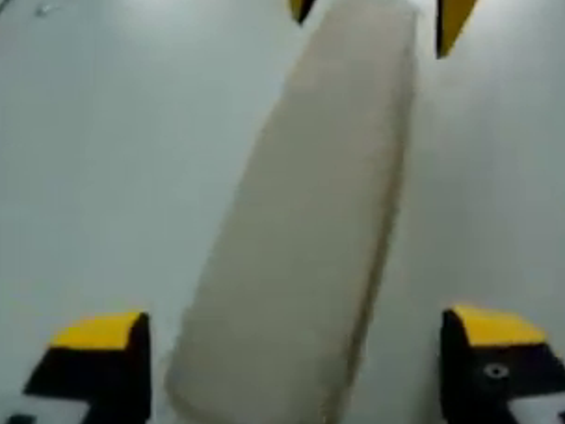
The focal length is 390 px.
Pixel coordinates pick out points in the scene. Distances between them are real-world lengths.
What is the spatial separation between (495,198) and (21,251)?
0.25 m

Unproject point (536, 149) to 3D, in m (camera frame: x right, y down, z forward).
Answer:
(0.131, -0.027, 0.169)

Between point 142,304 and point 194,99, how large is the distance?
0.418 feet

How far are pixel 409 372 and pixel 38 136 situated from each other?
0.27 metres

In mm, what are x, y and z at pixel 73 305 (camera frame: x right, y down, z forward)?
(-102, 50, 168)

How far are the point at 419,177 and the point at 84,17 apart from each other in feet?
1.17

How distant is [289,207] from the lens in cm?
15.8

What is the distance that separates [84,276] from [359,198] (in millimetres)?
137

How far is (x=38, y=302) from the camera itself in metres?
0.17

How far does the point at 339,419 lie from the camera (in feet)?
0.42

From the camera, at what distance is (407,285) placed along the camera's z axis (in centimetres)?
15.1

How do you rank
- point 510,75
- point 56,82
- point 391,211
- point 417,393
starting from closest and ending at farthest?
point 417,393 < point 391,211 < point 510,75 < point 56,82

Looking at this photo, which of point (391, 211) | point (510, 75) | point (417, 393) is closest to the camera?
point (417, 393)

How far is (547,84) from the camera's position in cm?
18.8

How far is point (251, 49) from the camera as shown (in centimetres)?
24.4

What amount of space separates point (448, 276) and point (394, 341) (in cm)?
3.5

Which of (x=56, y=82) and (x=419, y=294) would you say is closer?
(x=419, y=294)

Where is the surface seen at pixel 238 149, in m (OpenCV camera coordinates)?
(-0.023, -0.032, 0.201)

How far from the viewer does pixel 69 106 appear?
248 mm

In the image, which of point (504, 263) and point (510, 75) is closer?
point (504, 263)

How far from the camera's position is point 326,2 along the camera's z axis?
0.26 m

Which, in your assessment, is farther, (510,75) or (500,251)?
(510,75)

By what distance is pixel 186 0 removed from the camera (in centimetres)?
29.9
